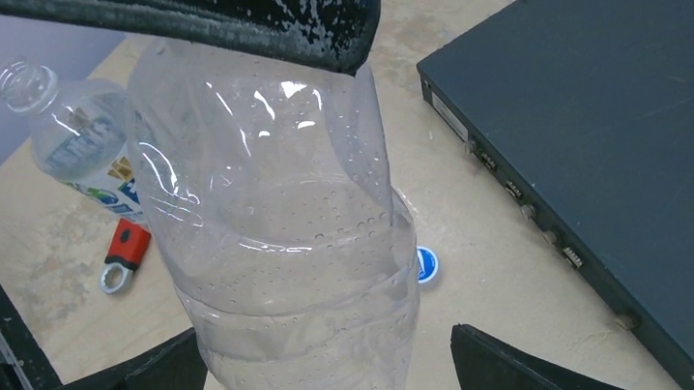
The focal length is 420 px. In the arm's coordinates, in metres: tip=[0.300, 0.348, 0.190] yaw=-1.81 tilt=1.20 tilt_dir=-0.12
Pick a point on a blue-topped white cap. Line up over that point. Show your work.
Blue-topped white cap: pixel (428, 259)
Where the gripper would land: (401, 388)
Error right in the image ≈ 0.030 m
Error up in the image ≈ 0.088 m
Image right, in the arm's axes = (cos(yaw), sin(yaw)) = (cos(-1.81), sin(-1.81)) = (-0.237, -0.972)
Image up, in the arm's axes = (-sin(yaw), cos(yaw)) = (0.972, -0.237)
Move = error right · image right + error up · image up = 0.030 · (-0.237, -0.972) + 0.088 · (0.972, -0.237) = (0.078, -0.050) m
Goal = tip + move = (0.300, 0.348) + (0.078, -0.050) = (0.378, 0.298) m
Length of the move = √(0.078² + (-0.050)²) = 0.093 m
Already lined up (within 0.02 m)? 0.093 ≥ 0.02, so no
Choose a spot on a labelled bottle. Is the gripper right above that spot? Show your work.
Labelled bottle: pixel (72, 109)
Where the gripper would land: (401, 388)
Error right in the image ≈ -0.156 m
Error up in the image ≈ 0.141 m
Image right, in the arm's axes = (cos(yaw), sin(yaw)) = (cos(-1.81), sin(-1.81)) = (-0.237, -0.972)
Image up, in the arm's axes = (-sin(yaw), cos(yaw)) = (0.972, -0.237)
Move = error right · image right + error up · image up = -0.156 · (-0.237, -0.972) + 0.141 · (0.972, -0.237) = (0.174, 0.118) m
Goal = tip + move = (0.300, 0.348) + (0.174, 0.118) = (0.474, 0.466) m
Length of the move = √(0.174² + 0.118²) = 0.210 m
Lined up (within 0.02 m)? 0.210 ≥ 0.02, so no
